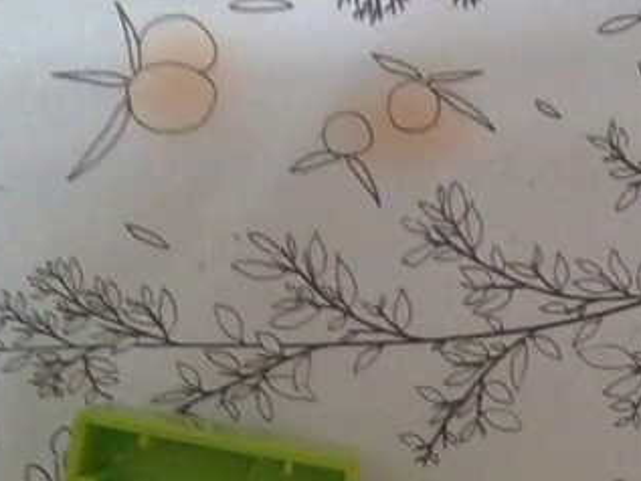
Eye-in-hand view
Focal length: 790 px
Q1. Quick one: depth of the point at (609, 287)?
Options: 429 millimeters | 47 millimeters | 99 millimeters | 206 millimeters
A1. 99 millimeters

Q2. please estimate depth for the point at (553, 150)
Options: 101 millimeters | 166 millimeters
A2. 101 millimeters

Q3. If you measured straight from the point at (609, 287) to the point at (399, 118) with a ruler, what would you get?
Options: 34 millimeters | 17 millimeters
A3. 34 millimeters

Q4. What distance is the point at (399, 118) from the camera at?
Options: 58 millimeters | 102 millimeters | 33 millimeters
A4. 102 millimeters

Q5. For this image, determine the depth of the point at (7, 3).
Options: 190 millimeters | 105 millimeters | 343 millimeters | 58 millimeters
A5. 105 millimeters

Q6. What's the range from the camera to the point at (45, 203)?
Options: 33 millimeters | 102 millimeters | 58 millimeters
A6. 102 millimeters

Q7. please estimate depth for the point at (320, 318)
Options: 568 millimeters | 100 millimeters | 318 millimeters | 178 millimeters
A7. 100 millimeters

